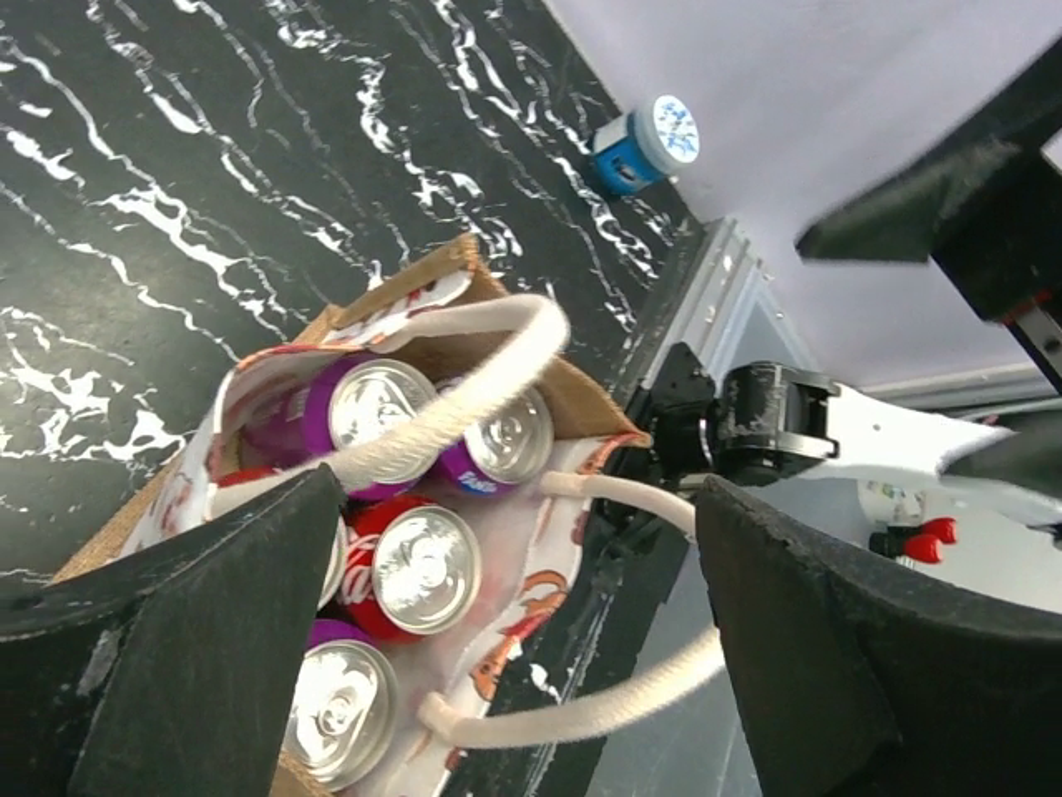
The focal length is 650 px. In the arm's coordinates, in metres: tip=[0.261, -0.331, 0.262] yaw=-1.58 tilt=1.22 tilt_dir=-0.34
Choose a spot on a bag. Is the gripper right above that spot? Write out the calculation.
Bag: pixel (440, 314)
Spot straight below the gripper: (196, 517)
Offset right in the picture ≈ 0.033 m
Offset up in the picture ≈ 0.072 m
Picture right, in the arm's axes = (cos(yaw), sin(yaw)) = (cos(-1.58), sin(-1.58)) = (-0.009, -1.000)
Picture up, in the arm's axes = (-sin(yaw), cos(yaw)) = (1.000, -0.009)
Move = offset right · picture right + offset up · picture up = 0.033 · (-0.009, -1.000) + 0.072 · (1.000, -0.009) = (0.072, -0.034) m
Target = tip + move = (0.261, -0.331) + (0.072, -0.034) = (0.333, -0.365) m
Distance to move = √(0.072² + (-0.034)²) = 0.080 m
Lined up (within 0.02 m)? 0.080 ≥ 0.02, so no
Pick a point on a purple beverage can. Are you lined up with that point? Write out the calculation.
Purple beverage can: pixel (503, 452)
Spot straight below the gripper: (196, 517)
Offset right in the picture ≈ 0.099 m
Offset up in the picture ≈ 0.031 m
Picture right, in the arm's axes = (cos(yaw), sin(yaw)) = (cos(-1.58), sin(-1.58)) = (-0.009, -1.000)
Picture up, in the arm's axes = (-sin(yaw), cos(yaw)) = (1.000, -0.009)
Move = offset right · picture right + offset up · picture up = 0.099 · (-0.009, -1.000) + 0.031 · (1.000, -0.009) = (0.030, -0.099) m
Target = tip + move = (0.261, -0.331) + (0.030, -0.099) = (0.291, -0.430) m
Distance to move = √(0.030² + (-0.099)²) = 0.103 m
Lined up (within 0.02 m)? 0.103 ≥ 0.02, so no
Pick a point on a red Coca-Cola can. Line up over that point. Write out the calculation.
Red Coca-Cola can: pixel (415, 565)
Spot straight below the gripper: (196, 517)
Offset right in the picture ≈ 0.057 m
Offset up in the picture ≈ -0.020 m
Picture right, in the arm's axes = (cos(yaw), sin(yaw)) = (cos(-1.58), sin(-1.58)) = (-0.009, -1.000)
Picture up, in the arm's axes = (-sin(yaw), cos(yaw)) = (1.000, -0.009)
Move = offset right · picture right + offset up · picture up = 0.057 · (-0.009, -1.000) + (-0.020) · (1.000, -0.009) = (-0.021, -0.057) m
Target = tip + move = (0.261, -0.331) + (-0.021, -0.057) = (0.240, -0.388) m
Distance to move = √((-0.021)² + (-0.057)²) = 0.061 m
Lined up to begin with (within 0.02 m)? 0.061 ≥ 0.02, so no
